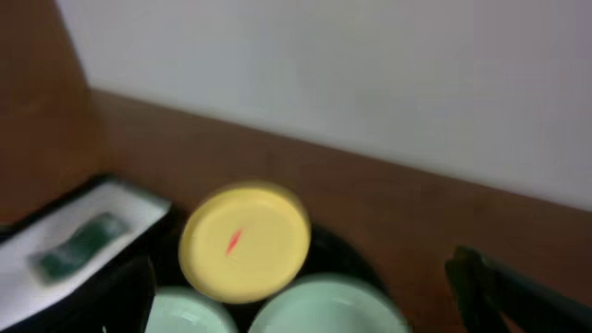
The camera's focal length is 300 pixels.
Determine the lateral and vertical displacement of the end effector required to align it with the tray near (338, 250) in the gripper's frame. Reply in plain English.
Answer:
The in-plane displacement from the gripper axis to the tray near (338, 250) amounts to 6.5 cm to the right and 23.3 cm down.
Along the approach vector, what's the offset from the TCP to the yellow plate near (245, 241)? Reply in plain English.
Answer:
Moving straight along its axis, the tool tip reaches the level of the yellow plate near (245, 241) after 28.7 cm.
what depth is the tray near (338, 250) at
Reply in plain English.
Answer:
The tray near (338, 250) sits 45.2 cm from the camera.
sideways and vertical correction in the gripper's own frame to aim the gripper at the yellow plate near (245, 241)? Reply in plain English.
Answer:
Aligning the claw with the yellow plate near (245, 241) in the gripper's own frame takes 7.3 cm to the left and 21.8 cm down.
